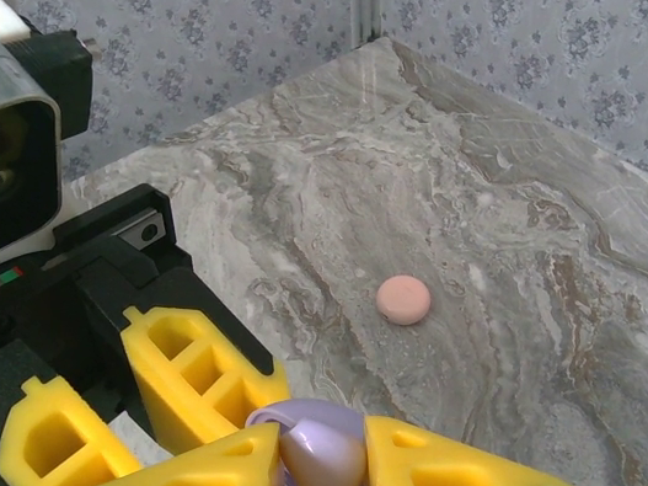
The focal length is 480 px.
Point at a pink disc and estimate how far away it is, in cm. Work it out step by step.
Pixel: (402, 297)
Edges: (376, 300), (429, 300)
Span in the image = 429 − 376 = 53 px
Real span ≈ 4.8 cm
Distance from the camera = focal length × real span / span in the image = 480 × 4.8 / 53 = 43.5 cm
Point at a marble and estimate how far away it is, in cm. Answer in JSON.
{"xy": [557, 356], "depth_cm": 41.1}
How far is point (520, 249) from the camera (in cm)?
48.7
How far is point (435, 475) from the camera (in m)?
0.071
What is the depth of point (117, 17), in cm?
60.5
